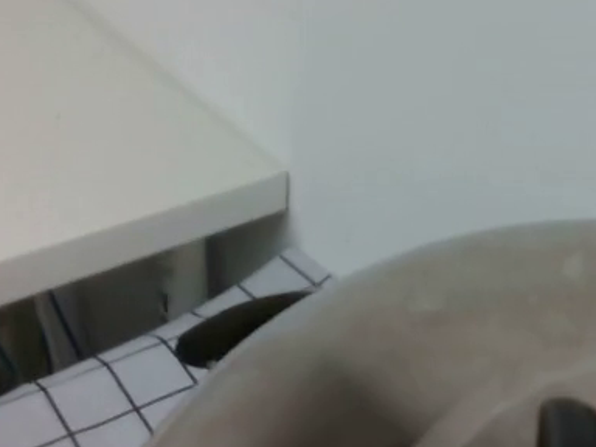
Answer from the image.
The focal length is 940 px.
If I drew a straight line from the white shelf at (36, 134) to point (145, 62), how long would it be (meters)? The Euclidean distance from the white shelf at (36, 134) to point (145, 62) measures 0.144 m.
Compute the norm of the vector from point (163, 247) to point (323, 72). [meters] The direct distance between point (163, 247) and point (323, 72) works out to 0.165 m.
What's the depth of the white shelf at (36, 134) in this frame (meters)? The z-distance from the camera to the white shelf at (36, 134) is 0.720 m.
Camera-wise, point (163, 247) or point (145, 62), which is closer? Measured from the camera, the closer of point (163, 247) and point (145, 62) is point (163, 247).
